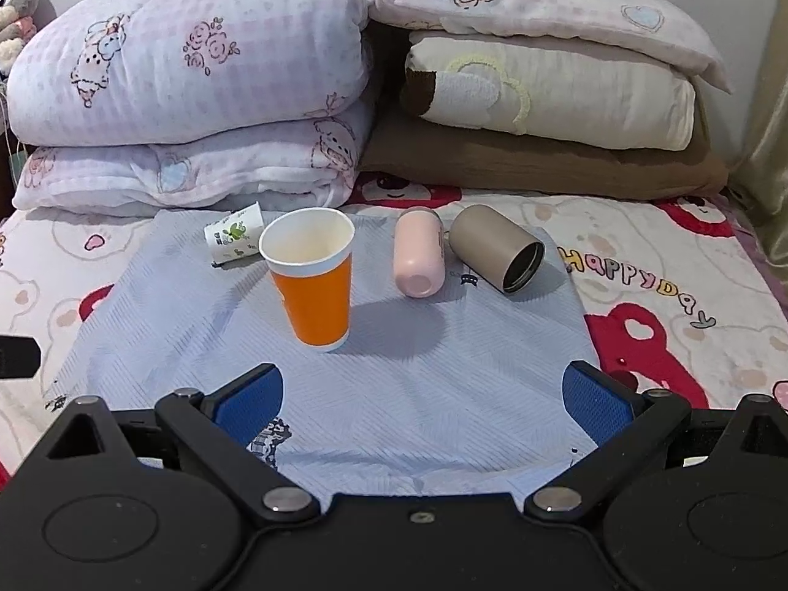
Someone meant to say 'the right one' of the orange paper cup at column 316, row 278 and the tan cup at column 497, row 247, as the camera sees them, but said 'the left one' by mistake. Which did they intend, the tan cup at column 497, row 247 or the orange paper cup at column 316, row 278?
A) the tan cup
B) the orange paper cup
A) the tan cup
If a card slides sideways across the lens and the tan cup at column 497, row 247 is still visible after the orange paper cup at column 316, row 278 is hidden, which side did the card come from, left or right?
A) left
B) right
A) left
